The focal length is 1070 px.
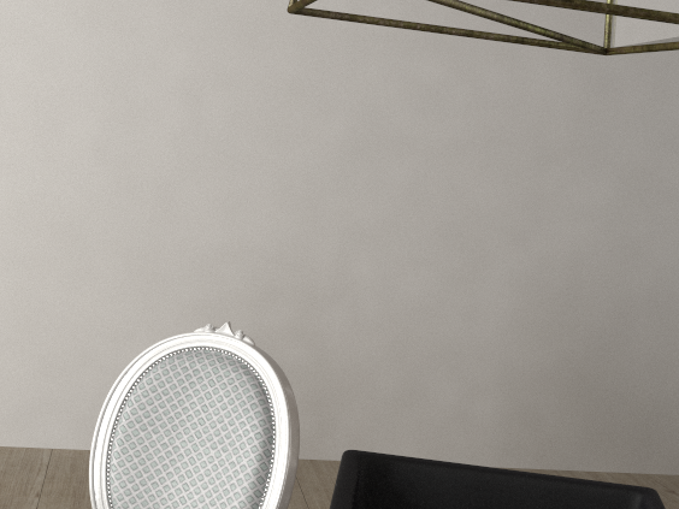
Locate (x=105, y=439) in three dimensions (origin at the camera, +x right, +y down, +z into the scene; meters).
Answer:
(-0.38, 0.30, 1.73)

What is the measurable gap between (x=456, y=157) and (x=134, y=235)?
1.10 metres

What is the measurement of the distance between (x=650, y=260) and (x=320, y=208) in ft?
3.97

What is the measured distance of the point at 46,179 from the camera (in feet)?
11.1

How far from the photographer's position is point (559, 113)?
3649mm

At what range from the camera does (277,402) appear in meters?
1.64

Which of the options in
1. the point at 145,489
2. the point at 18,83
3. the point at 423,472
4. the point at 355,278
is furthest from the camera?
the point at 355,278

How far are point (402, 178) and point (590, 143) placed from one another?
2.23 feet

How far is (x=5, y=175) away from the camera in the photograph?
3.36 m

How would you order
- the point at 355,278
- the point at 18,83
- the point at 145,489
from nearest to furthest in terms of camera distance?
1. the point at 145,489
2. the point at 18,83
3. the point at 355,278

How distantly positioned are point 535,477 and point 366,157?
6.02 ft

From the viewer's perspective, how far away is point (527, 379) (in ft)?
12.4

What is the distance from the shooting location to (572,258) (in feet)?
12.3

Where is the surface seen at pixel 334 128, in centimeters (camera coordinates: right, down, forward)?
(-2, -42, 352)

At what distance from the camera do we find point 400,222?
11.8ft

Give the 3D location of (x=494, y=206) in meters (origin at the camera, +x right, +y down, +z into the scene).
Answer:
(0.53, -0.17, 3.66)

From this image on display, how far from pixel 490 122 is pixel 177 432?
2.20 metres

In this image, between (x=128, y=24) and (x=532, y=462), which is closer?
(x=128, y=24)

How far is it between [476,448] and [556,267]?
0.70m

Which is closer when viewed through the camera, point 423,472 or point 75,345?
point 423,472

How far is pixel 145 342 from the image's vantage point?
138 inches

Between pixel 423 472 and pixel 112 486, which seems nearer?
pixel 112 486

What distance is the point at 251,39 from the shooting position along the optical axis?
3431 mm
